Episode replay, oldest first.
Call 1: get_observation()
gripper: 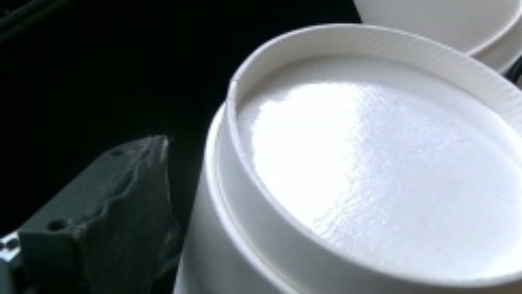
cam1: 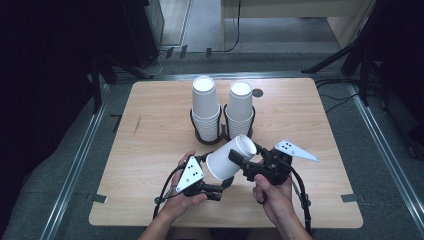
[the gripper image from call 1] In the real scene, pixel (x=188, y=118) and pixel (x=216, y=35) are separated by 25.3 centimeters, point to point.
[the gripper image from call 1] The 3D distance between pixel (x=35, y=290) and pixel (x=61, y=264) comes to 0.6 centimeters.
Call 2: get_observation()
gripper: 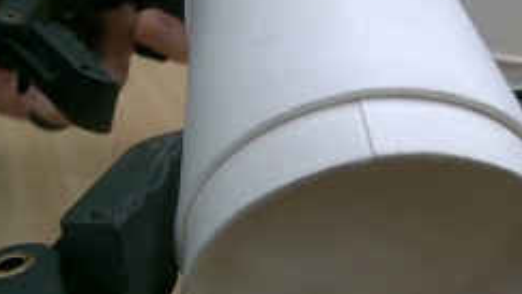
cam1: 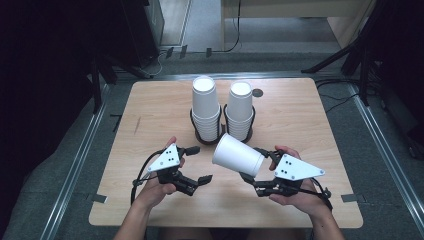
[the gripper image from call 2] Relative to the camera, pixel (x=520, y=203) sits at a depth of 7.0 centimeters.
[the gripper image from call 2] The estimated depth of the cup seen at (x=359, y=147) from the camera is 5.8 centimeters.
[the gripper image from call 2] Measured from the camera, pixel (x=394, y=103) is 6.4 centimeters away.
